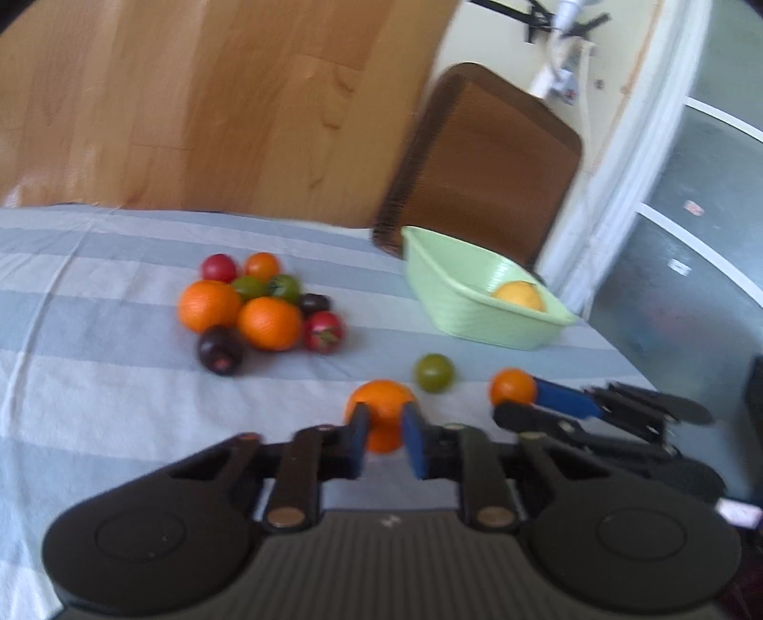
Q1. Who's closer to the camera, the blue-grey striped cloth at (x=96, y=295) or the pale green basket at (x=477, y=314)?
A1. The blue-grey striped cloth

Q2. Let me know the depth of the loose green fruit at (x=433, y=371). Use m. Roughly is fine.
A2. About 0.23 metres

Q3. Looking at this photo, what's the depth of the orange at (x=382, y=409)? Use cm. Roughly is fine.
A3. About 15 centimetres

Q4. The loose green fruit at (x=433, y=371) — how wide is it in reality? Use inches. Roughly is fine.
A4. About 1 inch

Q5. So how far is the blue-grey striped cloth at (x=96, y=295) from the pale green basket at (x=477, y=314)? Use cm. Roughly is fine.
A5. About 30 centimetres

